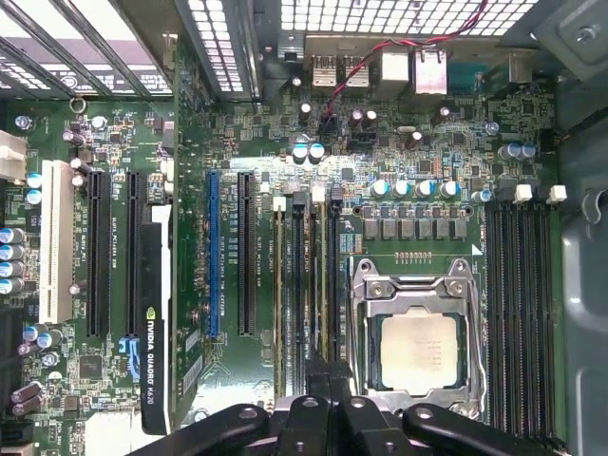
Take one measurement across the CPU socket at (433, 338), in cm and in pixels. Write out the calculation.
True size ~ 7.5 cm
Edge pixels: (349, 339), (480, 338)
Size in the image = sqrt((480 - 349)**2 + (339 - 338)**2) = 131 px
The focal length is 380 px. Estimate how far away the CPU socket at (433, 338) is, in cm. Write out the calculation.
Depth = focal length * true size / size in the image = 380 * 7.5 / 131 = 21.8 cm
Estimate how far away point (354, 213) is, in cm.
21.8
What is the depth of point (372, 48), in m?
0.20
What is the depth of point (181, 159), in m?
0.15
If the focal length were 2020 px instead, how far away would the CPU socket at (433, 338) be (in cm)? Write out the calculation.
Depth = focal length * true size / size in the image = 2020 * 7.5 / 131 = 115.6 cm
